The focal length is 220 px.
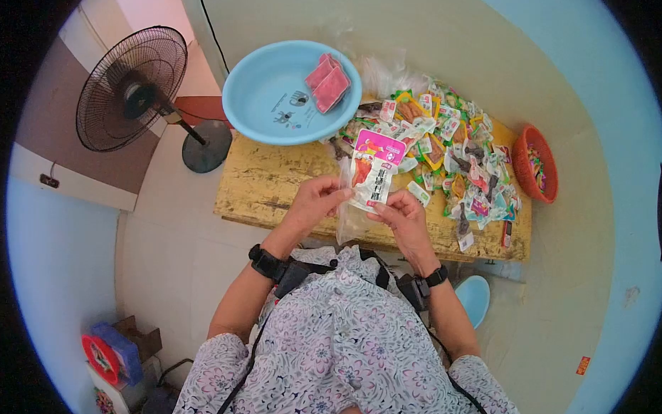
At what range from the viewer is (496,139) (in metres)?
0.77

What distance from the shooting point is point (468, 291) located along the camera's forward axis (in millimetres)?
1039

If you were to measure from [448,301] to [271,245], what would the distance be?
0.32 metres

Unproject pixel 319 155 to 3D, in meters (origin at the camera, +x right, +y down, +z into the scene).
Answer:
(-0.033, -0.148, 0.620)

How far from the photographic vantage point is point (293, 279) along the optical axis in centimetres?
34.4

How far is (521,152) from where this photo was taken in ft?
2.17

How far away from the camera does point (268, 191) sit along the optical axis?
22.84 inches

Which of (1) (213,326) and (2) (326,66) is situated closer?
(1) (213,326)

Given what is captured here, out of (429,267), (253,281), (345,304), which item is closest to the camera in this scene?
(345,304)

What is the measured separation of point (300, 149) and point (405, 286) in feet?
1.49

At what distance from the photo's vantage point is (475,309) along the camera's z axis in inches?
39.26

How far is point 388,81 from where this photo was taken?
0.59 metres

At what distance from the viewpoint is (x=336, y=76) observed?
54.3 cm

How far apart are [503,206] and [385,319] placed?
0.73 meters

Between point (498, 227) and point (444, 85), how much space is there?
588 mm

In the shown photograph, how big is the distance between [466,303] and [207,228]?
6.483 feet

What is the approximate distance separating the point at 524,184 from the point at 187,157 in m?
2.16

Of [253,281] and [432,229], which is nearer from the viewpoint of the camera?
[253,281]

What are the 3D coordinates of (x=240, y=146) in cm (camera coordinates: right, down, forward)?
(-26.9, -17.9, 59.6)

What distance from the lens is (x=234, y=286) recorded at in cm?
31.4

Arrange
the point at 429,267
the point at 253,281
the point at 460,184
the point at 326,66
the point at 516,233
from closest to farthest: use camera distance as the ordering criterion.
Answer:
the point at 253,281, the point at 429,267, the point at 326,66, the point at 460,184, the point at 516,233

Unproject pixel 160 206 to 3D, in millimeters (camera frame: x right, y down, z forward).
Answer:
(-1477, -12, 1478)
